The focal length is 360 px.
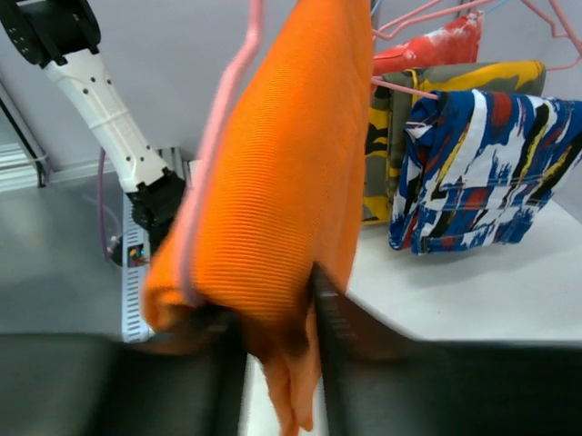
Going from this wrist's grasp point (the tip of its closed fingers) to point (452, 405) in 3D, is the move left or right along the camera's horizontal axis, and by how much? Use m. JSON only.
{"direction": "right", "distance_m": 0.018}

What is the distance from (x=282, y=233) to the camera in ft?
0.376

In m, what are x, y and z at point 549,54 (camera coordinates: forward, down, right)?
(0.690, -0.328, 0.507)

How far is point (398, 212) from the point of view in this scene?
53.6 centimetres

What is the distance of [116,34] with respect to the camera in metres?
0.667

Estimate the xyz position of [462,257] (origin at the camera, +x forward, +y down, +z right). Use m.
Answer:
(0.628, 0.065, 0.304)

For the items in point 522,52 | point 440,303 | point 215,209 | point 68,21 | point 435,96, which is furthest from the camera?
point 522,52

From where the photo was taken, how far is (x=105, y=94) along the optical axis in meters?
0.480

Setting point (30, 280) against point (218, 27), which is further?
point (218, 27)

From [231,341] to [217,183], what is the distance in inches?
2.08

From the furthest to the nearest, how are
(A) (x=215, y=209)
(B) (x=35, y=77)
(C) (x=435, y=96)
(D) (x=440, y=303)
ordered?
(B) (x=35, y=77) > (D) (x=440, y=303) > (C) (x=435, y=96) > (A) (x=215, y=209)

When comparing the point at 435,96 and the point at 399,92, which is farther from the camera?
the point at 399,92

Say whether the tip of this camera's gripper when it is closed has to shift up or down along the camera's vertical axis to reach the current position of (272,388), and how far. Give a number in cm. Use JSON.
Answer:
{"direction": "down", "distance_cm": 4.1}

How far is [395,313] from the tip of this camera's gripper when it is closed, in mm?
453

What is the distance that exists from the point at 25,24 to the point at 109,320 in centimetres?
40.9

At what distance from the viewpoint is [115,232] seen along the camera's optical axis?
677 mm

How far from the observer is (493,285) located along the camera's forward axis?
0.585 meters

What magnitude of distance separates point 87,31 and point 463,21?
559mm

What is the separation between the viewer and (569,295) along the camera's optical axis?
57.1 centimetres

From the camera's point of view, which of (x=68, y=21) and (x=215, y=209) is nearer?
(x=215, y=209)

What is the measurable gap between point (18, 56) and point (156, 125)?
0.268 meters

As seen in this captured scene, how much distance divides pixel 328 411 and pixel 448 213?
44.3 cm

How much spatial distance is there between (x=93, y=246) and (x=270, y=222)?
0.651 metres

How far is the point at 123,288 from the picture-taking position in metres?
0.588

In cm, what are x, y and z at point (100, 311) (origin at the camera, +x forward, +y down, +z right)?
(56.0, 14.3, -30.2)

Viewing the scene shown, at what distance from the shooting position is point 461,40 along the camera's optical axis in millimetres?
571

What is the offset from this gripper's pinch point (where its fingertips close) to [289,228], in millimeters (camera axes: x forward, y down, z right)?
(-32, -18, 3)
